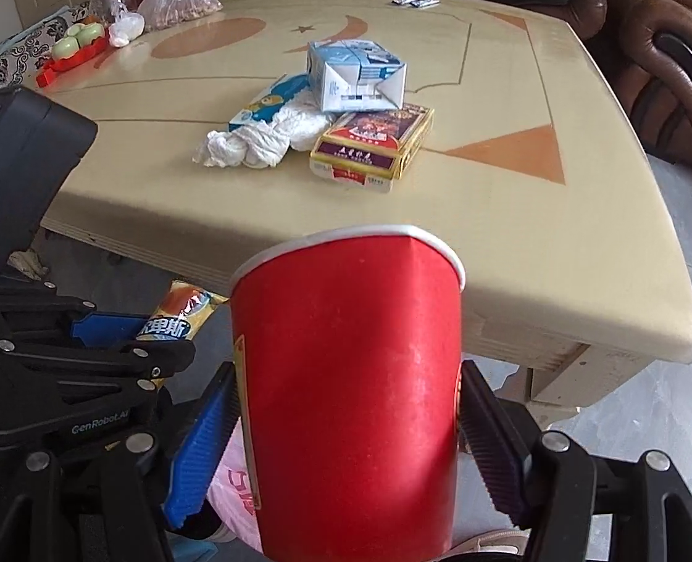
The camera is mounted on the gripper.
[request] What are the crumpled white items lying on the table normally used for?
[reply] Wiping or cleaning
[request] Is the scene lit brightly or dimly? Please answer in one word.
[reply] Brightly
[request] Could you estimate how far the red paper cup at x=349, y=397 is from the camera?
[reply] about 8 cm
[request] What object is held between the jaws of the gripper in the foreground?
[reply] A red paper cup
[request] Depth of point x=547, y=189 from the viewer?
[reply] about 25 cm
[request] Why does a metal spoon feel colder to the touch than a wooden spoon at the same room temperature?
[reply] Metal conducts heat away from the skin more quickly than wood does.
